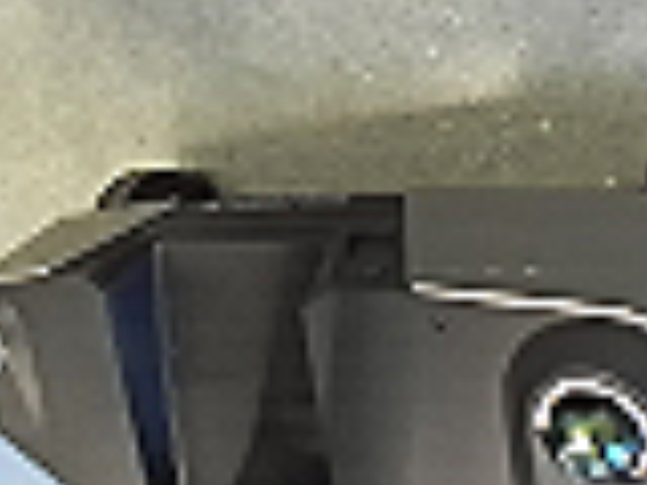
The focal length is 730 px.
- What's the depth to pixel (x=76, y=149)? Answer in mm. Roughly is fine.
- 974 millimetres.
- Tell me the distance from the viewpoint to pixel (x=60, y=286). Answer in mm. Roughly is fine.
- 590 millimetres.
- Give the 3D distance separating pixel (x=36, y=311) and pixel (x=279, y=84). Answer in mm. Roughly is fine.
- 296 millimetres.
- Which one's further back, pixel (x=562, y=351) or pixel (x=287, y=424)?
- Pixel (x=287, y=424).
